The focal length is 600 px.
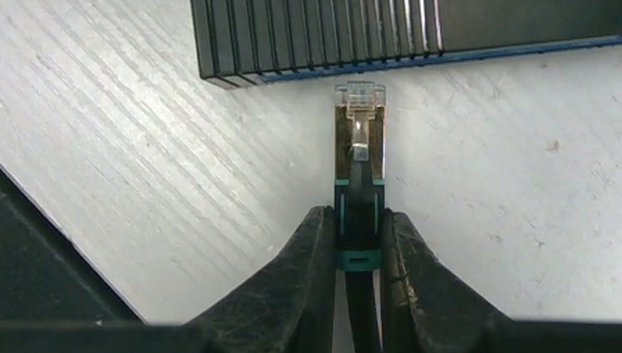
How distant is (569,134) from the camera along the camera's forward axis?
0.480 feet

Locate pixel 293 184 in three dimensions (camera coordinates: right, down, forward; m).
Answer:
(-0.004, 0.002, 0.153)

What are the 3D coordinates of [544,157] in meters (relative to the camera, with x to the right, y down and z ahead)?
(0.059, -0.005, 0.147)

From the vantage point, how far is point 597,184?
0.147 m

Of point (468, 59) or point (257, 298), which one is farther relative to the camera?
point (468, 59)

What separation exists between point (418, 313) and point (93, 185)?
102 mm

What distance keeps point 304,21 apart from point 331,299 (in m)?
0.056

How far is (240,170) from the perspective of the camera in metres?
0.153

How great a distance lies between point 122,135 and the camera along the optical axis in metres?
0.155

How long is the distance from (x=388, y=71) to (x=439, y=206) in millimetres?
36

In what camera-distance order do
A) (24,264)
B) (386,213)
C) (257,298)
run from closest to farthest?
(257,298) < (386,213) < (24,264)

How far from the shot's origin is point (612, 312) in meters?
0.150

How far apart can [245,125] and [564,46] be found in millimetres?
79

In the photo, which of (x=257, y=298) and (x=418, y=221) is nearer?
(x=257, y=298)

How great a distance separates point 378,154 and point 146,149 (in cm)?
5.8

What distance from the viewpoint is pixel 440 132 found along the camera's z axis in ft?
0.487

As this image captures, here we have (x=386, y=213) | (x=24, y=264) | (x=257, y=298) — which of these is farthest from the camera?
(x=24, y=264)

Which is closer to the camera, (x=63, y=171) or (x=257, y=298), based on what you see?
(x=257, y=298)

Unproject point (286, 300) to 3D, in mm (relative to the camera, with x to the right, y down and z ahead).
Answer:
(-3, 18, 89)

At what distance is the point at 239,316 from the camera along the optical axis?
0.275 feet

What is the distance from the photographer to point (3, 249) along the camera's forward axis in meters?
0.159

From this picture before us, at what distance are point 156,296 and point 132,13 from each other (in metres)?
0.071

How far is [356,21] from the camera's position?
0.402 feet
